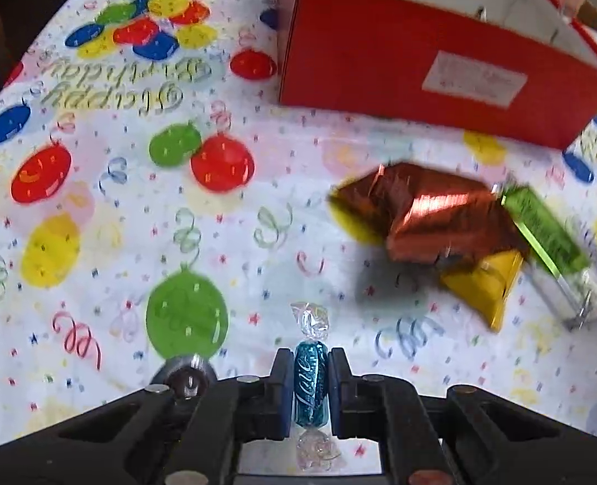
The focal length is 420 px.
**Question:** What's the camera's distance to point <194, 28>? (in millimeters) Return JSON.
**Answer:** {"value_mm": 349}

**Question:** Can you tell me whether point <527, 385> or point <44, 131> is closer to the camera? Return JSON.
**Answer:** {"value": "point <527, 385>"}

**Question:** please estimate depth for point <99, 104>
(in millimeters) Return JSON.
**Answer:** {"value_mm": 281}

